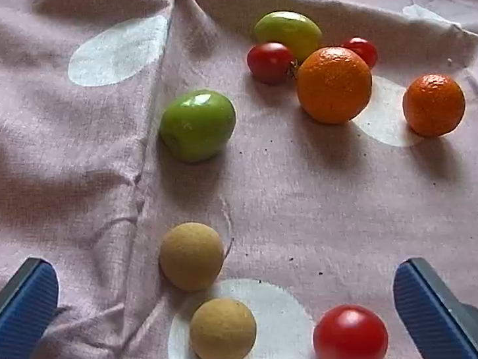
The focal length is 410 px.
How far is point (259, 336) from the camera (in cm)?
15.3
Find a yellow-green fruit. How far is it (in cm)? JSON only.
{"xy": [288, 33], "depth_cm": 26.1}
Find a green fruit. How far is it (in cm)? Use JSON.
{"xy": [197, 126], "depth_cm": 19.1}
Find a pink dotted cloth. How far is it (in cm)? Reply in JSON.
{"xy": [0, 126], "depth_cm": 18.1}
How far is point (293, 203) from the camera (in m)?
0.202
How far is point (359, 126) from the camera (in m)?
0.249
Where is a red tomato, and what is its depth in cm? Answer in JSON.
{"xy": [350, 340], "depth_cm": 13.4}
